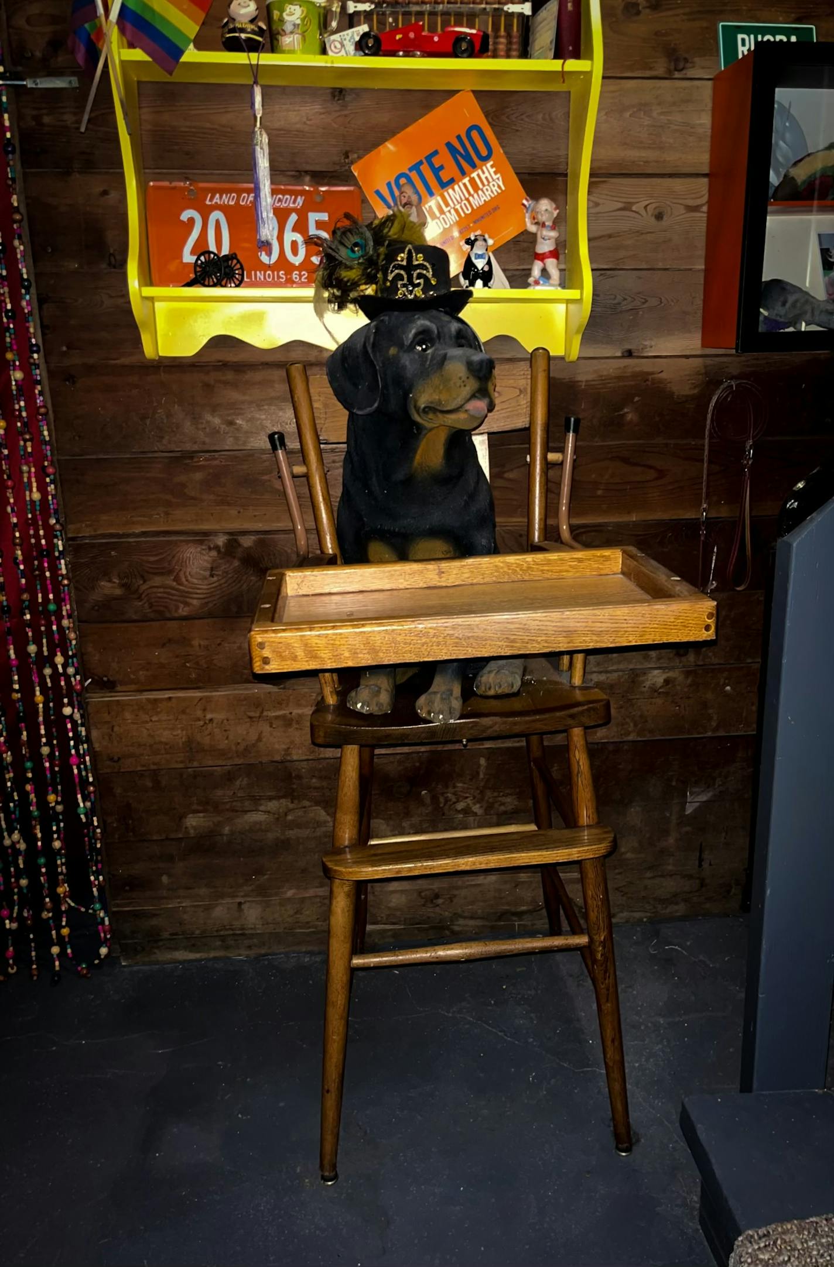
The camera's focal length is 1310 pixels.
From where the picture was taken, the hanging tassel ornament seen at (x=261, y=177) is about 172 centimeters away.
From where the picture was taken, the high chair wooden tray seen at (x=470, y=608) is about 151 centimeters away.
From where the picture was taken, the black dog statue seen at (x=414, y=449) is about 164 centimeters away.
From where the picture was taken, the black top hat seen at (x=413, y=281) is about 163 centimeters away.
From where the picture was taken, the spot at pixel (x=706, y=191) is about 194 centimeters away.
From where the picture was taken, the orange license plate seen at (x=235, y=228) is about 184 centimeters away.
